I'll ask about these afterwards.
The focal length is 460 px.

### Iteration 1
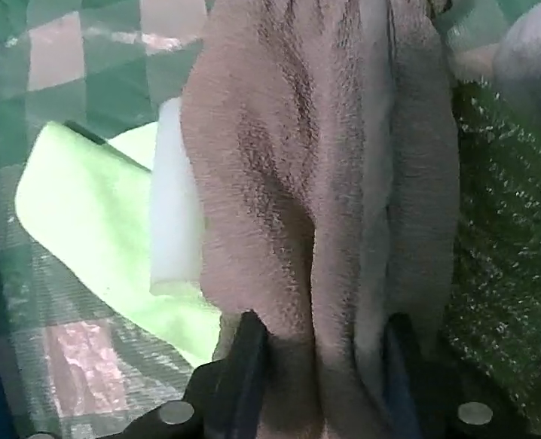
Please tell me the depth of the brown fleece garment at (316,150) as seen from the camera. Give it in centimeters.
11.6 centimetres
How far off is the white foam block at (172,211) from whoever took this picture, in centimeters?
15.6 centimetres
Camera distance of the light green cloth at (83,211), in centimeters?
16.5 centimetres

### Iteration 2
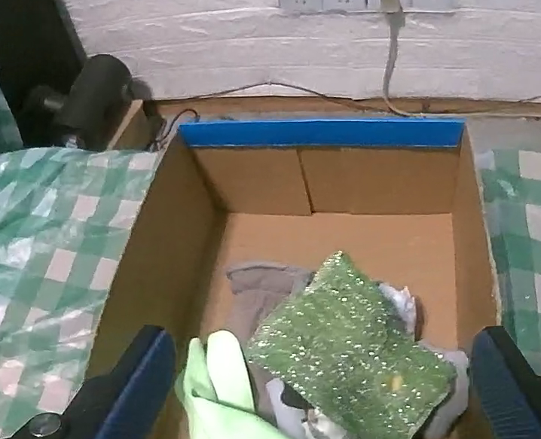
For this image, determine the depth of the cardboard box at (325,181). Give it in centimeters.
37.6 centimetres
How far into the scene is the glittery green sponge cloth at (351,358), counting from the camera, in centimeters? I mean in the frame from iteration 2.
23.7 centimetres
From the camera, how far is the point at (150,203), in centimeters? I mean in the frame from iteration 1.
16.2 centimetres
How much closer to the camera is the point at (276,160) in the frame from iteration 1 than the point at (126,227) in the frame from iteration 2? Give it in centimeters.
33.3 centimetres
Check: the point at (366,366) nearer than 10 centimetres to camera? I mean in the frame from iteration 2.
nope
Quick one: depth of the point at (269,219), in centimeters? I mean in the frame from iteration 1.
11.4 centimetres
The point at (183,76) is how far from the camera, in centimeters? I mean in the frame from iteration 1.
17.8 centimetres
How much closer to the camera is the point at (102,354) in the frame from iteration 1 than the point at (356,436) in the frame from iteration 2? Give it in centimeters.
6.4 centimetres
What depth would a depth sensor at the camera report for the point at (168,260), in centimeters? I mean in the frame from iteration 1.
15.4 centimetres
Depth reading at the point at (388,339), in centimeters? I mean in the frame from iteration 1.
10.5 centimetres
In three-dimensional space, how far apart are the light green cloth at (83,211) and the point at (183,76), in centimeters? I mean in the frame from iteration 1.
6.6 centimetres
